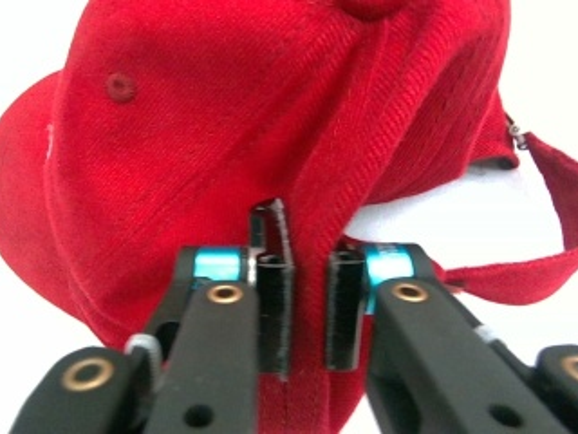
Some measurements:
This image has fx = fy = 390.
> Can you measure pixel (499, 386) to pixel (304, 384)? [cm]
The estimated distance from pixel (304, 384) to pixel (499, 386) is 4.8 centimeters.
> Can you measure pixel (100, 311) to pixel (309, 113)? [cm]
The estimated distance from pixel (309, 113) to pixel (100, 311) is 8.6 centimeters.
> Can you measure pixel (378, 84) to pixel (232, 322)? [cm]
The estimated distance from pixel (232, 322) to pixel (378, 84) is 5.7 centimeters.
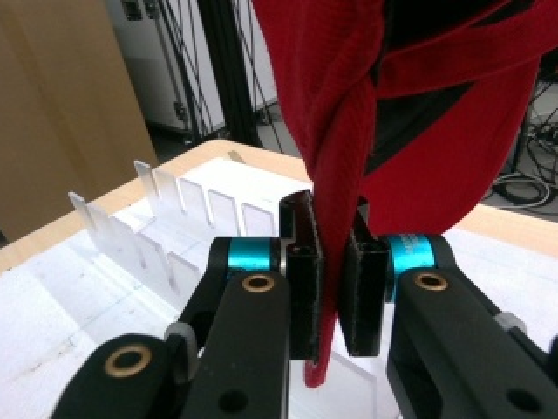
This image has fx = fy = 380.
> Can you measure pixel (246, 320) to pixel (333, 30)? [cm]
The estimated distance from pixel (333, 30) to pixel (246, 320) is 5.4 centimeters.
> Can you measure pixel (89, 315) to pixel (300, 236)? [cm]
The estimated distance from pixel (300, 236) to pixel (89, 315) is 26.4 centimeters.
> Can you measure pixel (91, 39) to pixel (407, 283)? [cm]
The estimated distance from pixel (407, 283) to pixel (91, 39) is 181.4 centimeters.
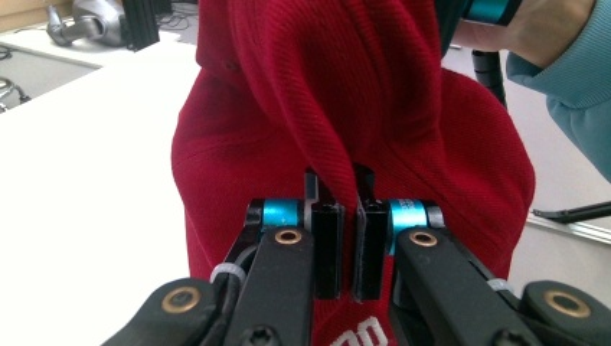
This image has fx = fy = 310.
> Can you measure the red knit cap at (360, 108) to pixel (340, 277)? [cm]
The estimated distance from pixel (340, 277) to the red knit cap at (360, 108) is 6.0 centimeters.
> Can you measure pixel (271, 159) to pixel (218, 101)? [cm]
The estimated distance from pixel (218, 101) to pixel (271, 159) is 3.4 centimeters.
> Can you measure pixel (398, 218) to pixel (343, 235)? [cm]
The estimated distance from pixel (343, 235) to pixel (398, 218) is 1.5 centimeters.
